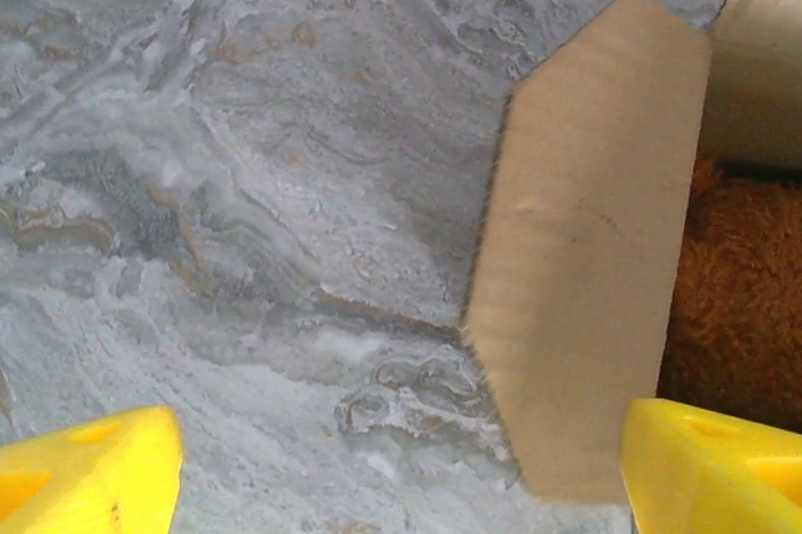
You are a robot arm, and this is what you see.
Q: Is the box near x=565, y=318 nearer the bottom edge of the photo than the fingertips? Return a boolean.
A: False.
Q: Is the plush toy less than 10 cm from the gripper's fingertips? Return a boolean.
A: false
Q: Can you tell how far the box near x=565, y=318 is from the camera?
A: 13.5 cm from the camera.
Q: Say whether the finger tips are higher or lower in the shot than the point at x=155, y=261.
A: The finger tips are lower in the shot.
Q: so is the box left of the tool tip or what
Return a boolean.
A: false
